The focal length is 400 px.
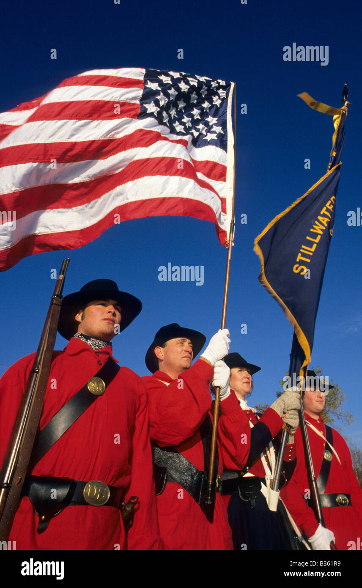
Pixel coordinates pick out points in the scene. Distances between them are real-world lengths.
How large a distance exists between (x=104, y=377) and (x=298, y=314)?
7.66 ft

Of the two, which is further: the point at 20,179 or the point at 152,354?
the point at 152,354

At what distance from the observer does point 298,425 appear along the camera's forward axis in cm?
586

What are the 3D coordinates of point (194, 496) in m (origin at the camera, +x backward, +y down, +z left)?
(-3.55, 1.78, -0.12)

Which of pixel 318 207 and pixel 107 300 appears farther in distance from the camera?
pixel 318 207

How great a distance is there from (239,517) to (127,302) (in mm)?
2781

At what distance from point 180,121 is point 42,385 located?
3.74m

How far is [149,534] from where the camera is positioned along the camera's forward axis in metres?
3.01

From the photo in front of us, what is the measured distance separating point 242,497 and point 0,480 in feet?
10.1

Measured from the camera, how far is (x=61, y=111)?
4594mm

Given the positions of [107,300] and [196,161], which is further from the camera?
[196,161]

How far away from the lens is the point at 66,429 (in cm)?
300

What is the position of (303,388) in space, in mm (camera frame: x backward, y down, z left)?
(-5352, 1248, -1618)

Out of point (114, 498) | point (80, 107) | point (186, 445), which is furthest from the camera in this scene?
point (80, 107)

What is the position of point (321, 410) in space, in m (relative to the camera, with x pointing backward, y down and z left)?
(-6.41, 1.84, -2.23)

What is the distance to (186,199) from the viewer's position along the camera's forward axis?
4562mm

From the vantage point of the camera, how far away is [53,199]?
4539 millimetres

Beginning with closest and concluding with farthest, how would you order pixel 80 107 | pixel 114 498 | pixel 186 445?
1. pixel 114 498
2. pixel 186 445
3. pixel 80 107

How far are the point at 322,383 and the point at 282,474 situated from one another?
170 centimetres

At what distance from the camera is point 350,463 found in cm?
613

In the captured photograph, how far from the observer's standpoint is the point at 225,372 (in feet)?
13.5

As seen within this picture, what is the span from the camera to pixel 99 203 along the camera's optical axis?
183 inches

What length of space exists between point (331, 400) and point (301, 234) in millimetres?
20228
